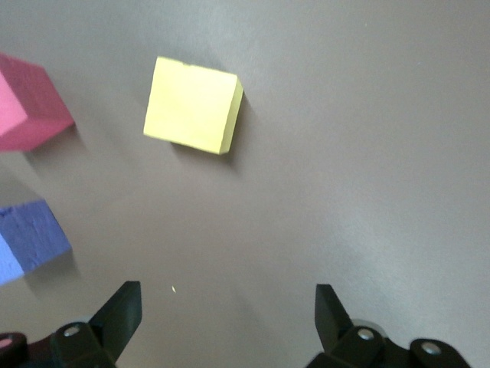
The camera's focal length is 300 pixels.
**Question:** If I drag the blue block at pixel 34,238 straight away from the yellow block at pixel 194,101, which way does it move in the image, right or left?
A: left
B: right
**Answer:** A

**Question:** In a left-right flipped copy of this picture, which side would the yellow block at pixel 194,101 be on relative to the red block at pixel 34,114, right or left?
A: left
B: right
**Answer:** A

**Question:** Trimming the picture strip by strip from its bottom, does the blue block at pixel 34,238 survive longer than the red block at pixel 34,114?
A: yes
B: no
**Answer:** B

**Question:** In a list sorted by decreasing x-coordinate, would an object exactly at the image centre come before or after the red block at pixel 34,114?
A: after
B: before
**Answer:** B

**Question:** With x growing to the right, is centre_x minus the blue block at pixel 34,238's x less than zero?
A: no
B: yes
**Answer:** A

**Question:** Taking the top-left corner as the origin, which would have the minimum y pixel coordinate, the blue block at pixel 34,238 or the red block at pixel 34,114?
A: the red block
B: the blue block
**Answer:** A

